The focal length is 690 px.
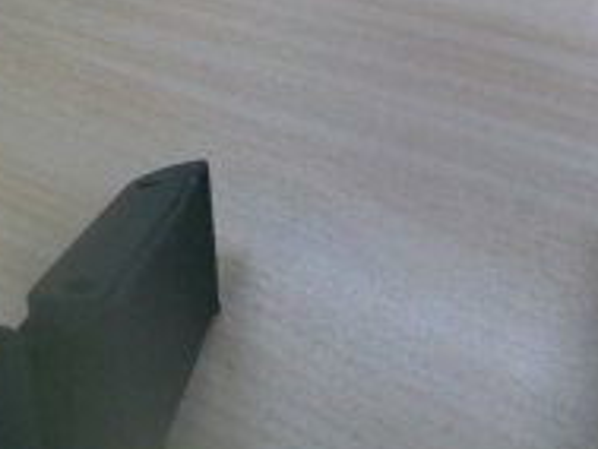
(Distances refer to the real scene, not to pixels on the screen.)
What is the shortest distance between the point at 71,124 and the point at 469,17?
0.08m

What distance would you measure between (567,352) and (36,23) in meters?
0.12

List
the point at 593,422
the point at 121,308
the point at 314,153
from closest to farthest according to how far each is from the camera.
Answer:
the point at 121,308 < the point at 593,422 < the point at 314,153

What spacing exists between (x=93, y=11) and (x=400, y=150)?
0.07 meters

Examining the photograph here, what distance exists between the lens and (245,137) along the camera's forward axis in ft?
0.41

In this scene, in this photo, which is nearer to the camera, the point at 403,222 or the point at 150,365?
the point at 150,365

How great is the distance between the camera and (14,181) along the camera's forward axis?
0.13m

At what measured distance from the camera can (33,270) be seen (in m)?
0.12

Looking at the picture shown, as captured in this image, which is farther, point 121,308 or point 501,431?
point 501,431

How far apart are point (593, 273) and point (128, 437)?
0.247ft

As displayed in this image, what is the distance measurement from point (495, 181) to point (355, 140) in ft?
0.08

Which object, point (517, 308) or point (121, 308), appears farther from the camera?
point (517, 308)

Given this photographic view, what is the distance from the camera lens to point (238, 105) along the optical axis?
129 millimetres

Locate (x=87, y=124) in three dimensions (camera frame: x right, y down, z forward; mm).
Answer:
(-39, -19, 130)

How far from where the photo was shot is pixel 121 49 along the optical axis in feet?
0.45

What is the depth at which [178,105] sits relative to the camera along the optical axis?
0.427 ft

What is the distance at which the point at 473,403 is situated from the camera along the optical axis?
0.334ft

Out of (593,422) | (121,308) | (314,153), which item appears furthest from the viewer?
(314,153)

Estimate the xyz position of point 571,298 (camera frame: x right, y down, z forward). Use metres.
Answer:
(0.043, 0.012, 0.107)

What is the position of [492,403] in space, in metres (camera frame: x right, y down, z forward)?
(0.029, 0.026, 0.102)

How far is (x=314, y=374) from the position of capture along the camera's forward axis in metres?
0.11

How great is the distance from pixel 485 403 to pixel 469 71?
62 millimetres

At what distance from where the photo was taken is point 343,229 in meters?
0.12
